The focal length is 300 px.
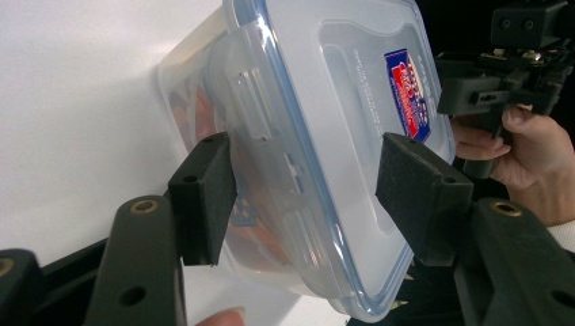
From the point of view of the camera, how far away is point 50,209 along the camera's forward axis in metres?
0.091

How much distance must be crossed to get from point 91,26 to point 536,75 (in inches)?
11.12

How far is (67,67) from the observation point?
3.96 inches

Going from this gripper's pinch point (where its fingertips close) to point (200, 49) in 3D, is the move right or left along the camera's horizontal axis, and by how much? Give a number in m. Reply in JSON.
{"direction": "left", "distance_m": 0.031}

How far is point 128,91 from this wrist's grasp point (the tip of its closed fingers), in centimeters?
7.2

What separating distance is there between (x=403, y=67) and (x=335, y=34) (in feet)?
0.216

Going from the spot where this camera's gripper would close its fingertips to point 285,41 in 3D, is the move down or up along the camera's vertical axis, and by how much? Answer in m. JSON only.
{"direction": "up", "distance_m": 0.027}

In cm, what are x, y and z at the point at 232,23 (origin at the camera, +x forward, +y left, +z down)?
(7.1, 1.3, -3.4)

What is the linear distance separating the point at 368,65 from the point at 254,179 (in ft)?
0.202

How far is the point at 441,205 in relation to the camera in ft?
0.230

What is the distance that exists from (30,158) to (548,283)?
129mm

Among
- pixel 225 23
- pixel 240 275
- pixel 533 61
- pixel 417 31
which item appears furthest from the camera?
pixel 533 61

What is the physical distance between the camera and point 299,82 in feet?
0.253

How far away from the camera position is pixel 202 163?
76 millimetres

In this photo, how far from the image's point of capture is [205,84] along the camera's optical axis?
0.294 ft

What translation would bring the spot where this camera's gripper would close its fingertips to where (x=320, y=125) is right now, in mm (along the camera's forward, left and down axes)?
(-26, -4, -6)

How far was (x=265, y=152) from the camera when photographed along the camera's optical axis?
0.079 metres

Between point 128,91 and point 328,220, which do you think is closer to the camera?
point 328,220

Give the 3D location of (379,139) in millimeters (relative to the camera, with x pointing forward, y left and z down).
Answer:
(105, -33, -9)

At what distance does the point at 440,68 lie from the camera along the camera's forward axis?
0.252 metres

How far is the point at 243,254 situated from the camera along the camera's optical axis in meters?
0.115

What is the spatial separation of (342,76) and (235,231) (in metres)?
0.067

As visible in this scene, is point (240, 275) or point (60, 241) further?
point (240, 275)

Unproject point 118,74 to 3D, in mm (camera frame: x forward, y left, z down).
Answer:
(113, 66, -35)

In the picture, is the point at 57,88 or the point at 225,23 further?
the point at 57,88

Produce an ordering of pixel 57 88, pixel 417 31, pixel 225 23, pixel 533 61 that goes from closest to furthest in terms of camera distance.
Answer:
pixel 225 23
pixel 57 88
pixel 417 31
pixel 533 61
